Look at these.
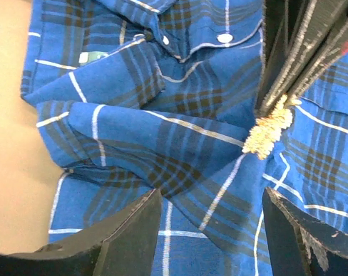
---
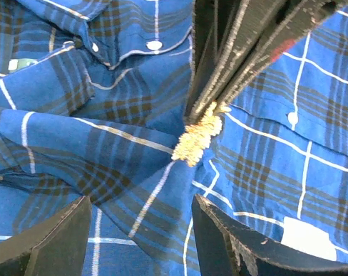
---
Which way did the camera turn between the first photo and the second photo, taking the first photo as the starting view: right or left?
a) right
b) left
a)
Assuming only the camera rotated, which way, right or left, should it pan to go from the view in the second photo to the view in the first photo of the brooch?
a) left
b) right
a)
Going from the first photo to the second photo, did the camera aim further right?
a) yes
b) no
a)
